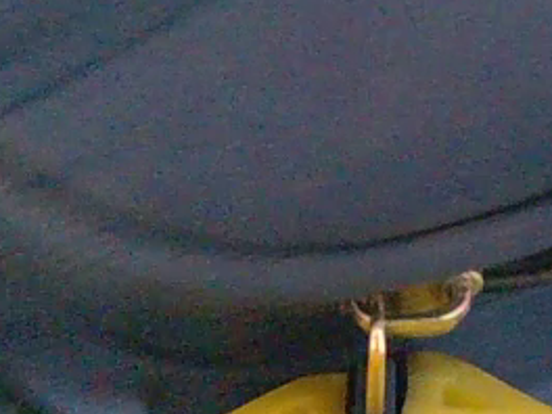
Question: Let me know the depth of the point at (387, 122). Measure in mm.
Answer: 77 mm.

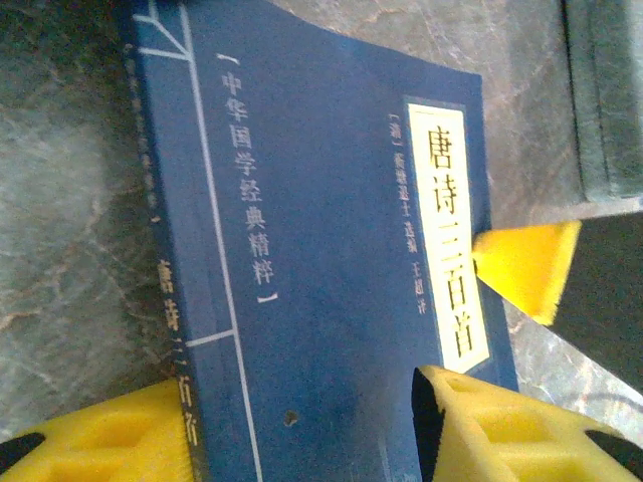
Question: Let me know the depth of the point at (138, 15). Measure in mm.
Answer: 63 mm.

